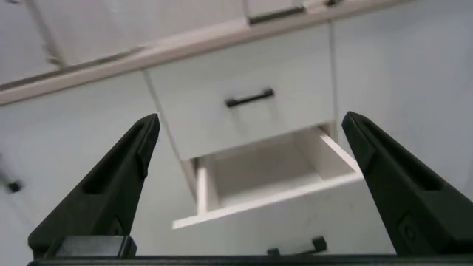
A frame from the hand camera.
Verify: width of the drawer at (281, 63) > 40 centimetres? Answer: Nope
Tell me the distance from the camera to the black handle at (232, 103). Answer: 50 centimetres or so.
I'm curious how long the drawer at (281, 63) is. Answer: About 37 centimetres, I think.
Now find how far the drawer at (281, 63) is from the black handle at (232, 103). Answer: Best guess: 13 centimetres.
